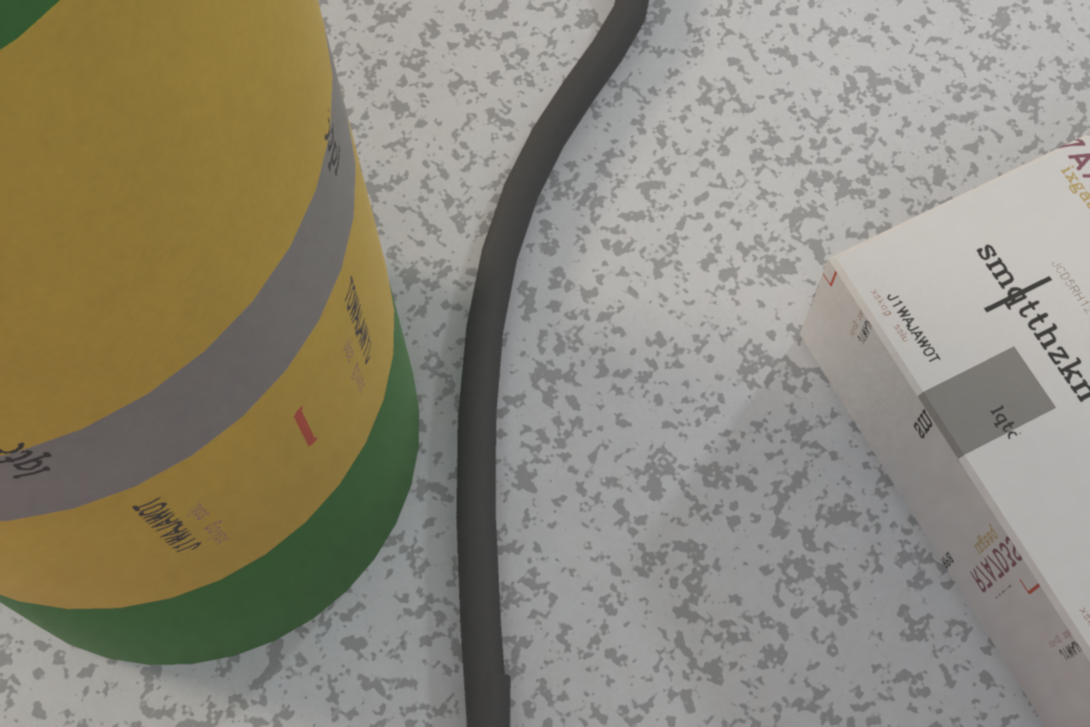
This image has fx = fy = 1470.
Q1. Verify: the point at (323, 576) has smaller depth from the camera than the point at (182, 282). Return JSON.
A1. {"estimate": false}

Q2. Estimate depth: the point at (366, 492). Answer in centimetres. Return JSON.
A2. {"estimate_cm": 21.0}

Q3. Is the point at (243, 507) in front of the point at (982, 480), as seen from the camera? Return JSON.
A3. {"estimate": true}

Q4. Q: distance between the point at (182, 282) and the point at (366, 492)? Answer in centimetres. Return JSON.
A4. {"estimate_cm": 8.7}

